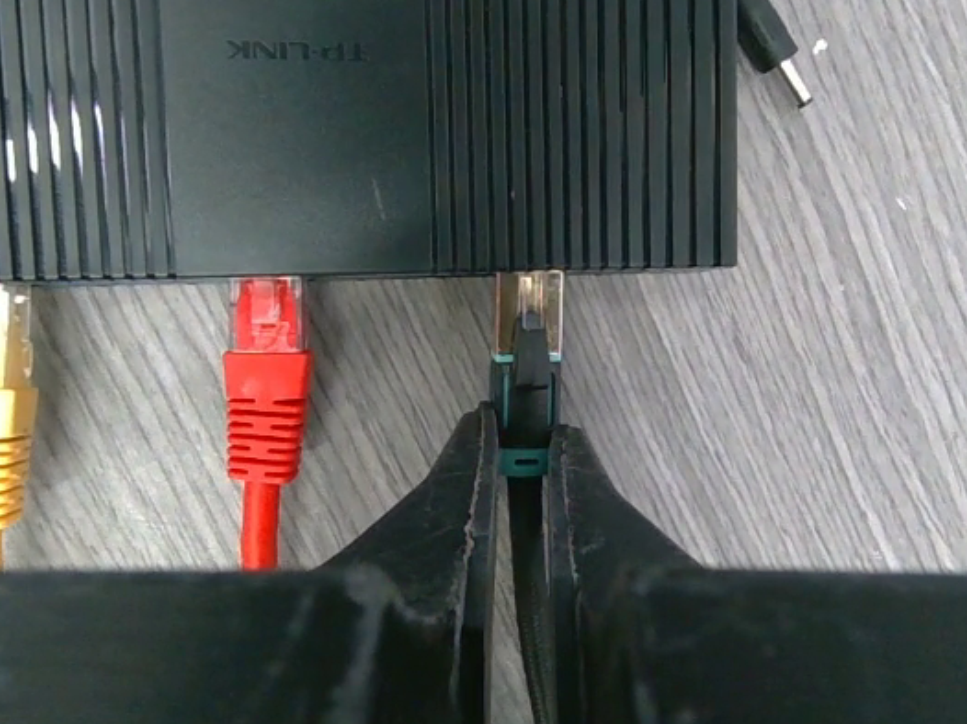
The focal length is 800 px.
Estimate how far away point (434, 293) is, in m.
0.149
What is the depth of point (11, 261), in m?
0.112
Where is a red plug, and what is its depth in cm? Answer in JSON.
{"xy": [265, 364], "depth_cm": 12.8}
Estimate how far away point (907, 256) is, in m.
0.165
